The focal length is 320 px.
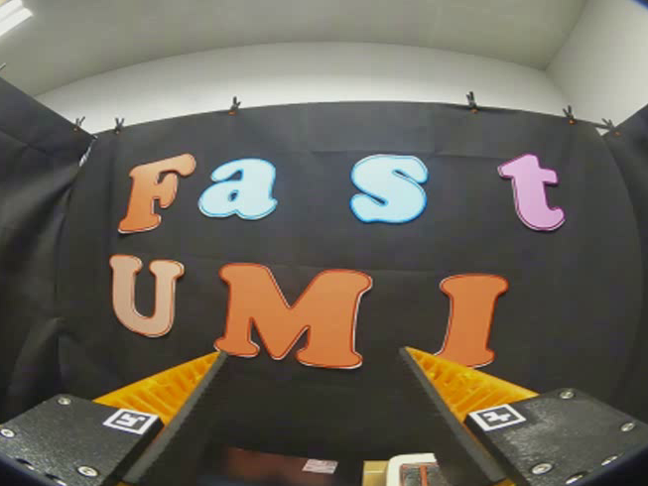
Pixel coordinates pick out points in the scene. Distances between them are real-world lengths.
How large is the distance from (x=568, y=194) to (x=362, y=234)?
74.5 cm

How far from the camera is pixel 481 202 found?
2.940 ft

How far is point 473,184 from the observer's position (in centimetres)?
91.5

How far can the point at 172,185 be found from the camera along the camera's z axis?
1050 mm

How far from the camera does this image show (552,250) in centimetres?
83.1

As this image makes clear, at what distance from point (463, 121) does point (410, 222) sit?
498 millimetres

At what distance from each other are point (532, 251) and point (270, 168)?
2.875 feet

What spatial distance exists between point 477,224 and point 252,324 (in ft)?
2.375

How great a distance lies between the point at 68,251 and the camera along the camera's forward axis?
1016 mm

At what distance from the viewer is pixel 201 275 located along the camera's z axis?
0.933 metres

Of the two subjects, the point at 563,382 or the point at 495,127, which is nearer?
the point at 563,382

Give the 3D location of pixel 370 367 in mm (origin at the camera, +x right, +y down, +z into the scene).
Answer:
(124, 376, 794)

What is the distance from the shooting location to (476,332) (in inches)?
31.10

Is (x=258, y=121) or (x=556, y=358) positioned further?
(x=258, y=121)

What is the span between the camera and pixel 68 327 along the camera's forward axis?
936 millimetres

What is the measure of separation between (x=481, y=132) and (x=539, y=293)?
2.090 ft

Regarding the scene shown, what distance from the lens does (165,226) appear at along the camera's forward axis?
1003mm

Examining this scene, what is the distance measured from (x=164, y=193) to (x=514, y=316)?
122.2 centimetres

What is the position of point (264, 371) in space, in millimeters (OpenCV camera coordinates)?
(-162, 407, 822)

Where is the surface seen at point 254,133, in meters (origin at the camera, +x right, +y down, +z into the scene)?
(-0.245, -0.447, 1.076)

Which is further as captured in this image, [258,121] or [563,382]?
[258,121]
